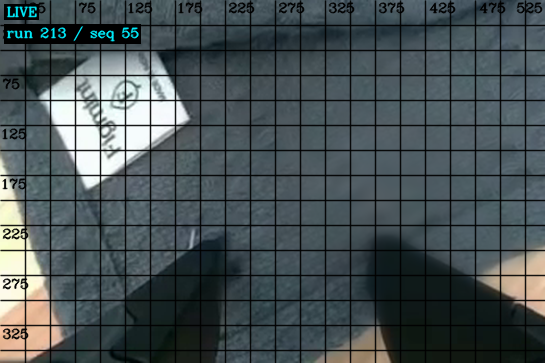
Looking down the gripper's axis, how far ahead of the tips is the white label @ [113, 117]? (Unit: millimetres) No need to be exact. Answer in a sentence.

Depth-wise, along the approach, the white label @ [113, 117] lies in front of the fingers by 22 mm.

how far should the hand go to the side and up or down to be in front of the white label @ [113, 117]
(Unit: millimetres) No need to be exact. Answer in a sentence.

To face the white label @ [113, 117] head-on, the hand should translate 44 mm left and 27 mm up.

